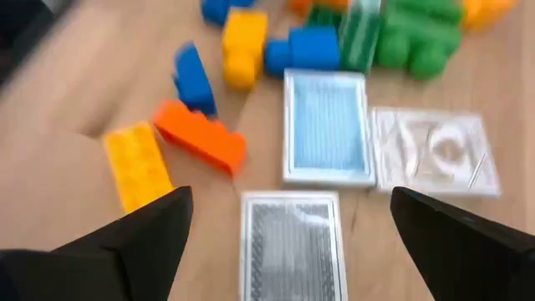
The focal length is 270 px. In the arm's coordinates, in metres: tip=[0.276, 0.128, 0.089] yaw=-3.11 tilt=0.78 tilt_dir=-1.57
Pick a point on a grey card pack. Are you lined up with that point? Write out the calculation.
Grey card pack: pixel (290, 243)
Going straight down, the gripper lands at: (280, 230)
Gap right in the picture ≈ 0.007 m
Gap up in the picture ≈ -0.009 m
Picture right, in the arm's axes = (cos(yaw), sin(yaw)) = (cos(-3.11), sin(-3.11)) = (-1.000, -0.032)
Picture up, in the arm's axes = (-sin(yaw), cos(yaw)) = (0.032, -1.000)
Move = gap right × picture right + gap up × picture up = 0.007 × (-1.000, -0.032) + (-0.009) × (0.032, -1.000) = (-0.007, 0.009) m
New position = tip + move = (0.276, 0.128) + (-0.007, 0.009) = (0.269, 0.137) m
Distance to move = √((-0.007)² + 0.009²) = 0.011 m
Lined up (within 0.02 m)? 0.011 < 0.02, so yes
